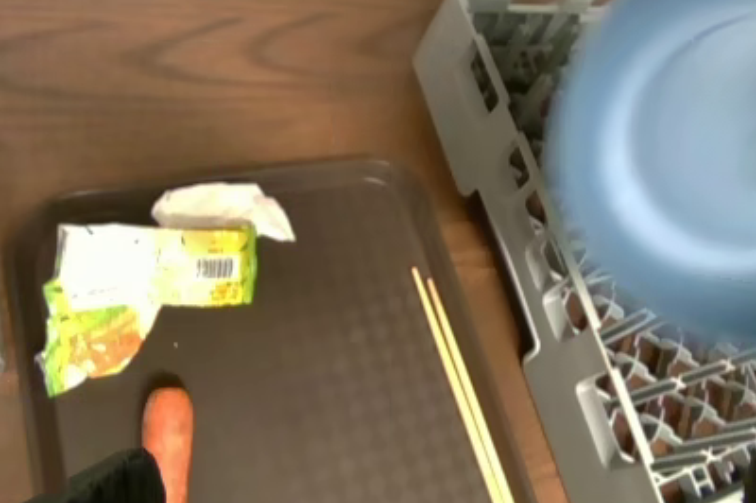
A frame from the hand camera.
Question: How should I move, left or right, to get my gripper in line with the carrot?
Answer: left

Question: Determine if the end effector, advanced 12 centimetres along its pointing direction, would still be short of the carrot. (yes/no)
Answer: yes

